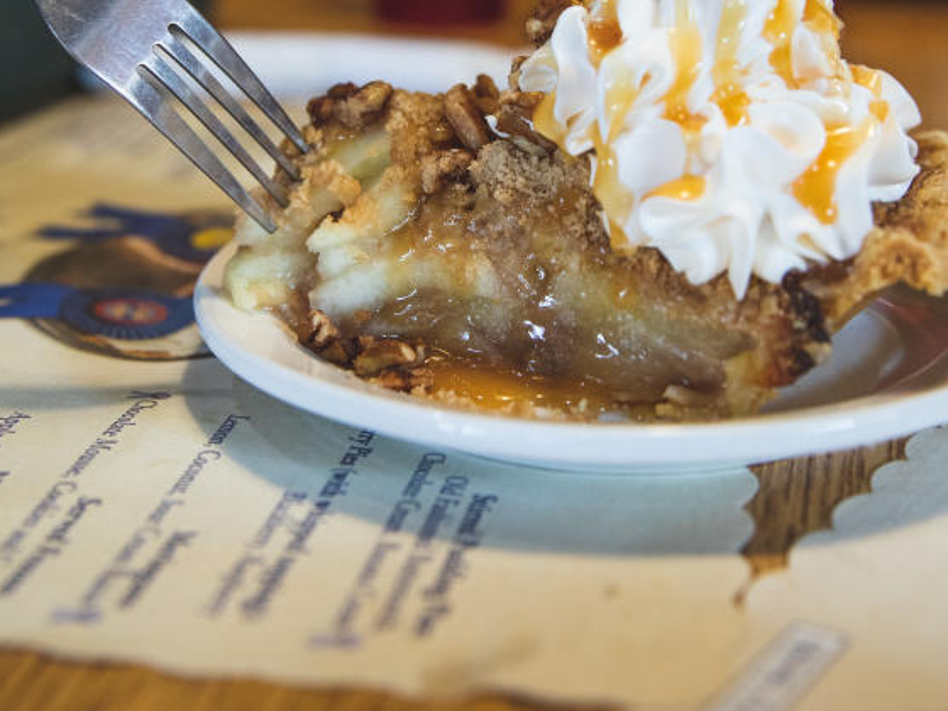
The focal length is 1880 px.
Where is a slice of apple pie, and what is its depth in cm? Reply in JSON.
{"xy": [627, 193], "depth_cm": 34.4}
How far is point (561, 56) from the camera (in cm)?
35.8
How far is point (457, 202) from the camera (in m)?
0.372
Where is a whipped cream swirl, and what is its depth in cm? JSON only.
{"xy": [722, 115], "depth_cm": 34.5}
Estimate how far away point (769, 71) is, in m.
0.353
